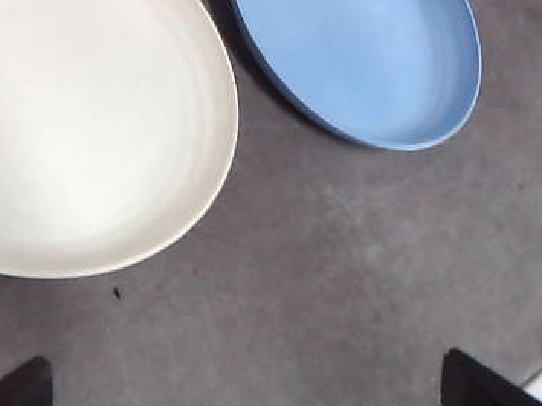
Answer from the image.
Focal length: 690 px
Prompt: What's the fingertip-to-target distance if the target is the blue plate at column 356, row 0 in centimeters?
Response: 39.9 centimeters.

Prompt: In the gripper's own coordinates, how far up or down is the white plate at column 6, row 69 from its approach axis in centimeters?
Response: Up 1.6 centimeters.

Prompt: Operator question: is the white plate at column 6, row 69 on the right of the gripper?
Response: No.

Prompt: Give the along-axis distance from the fingertip plane to the white plate at column 6, row 69. [centimeters]
Response: 23.2 centimeters.

